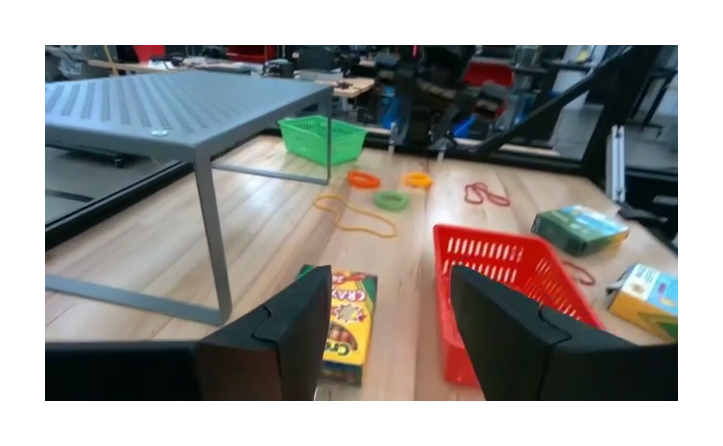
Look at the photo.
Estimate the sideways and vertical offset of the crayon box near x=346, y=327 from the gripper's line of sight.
left 1 inch, then down 4 inches
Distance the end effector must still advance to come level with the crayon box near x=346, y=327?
4 inches
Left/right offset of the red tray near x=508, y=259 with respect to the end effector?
right 5 inches
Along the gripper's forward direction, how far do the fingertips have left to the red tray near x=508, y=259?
8 inches
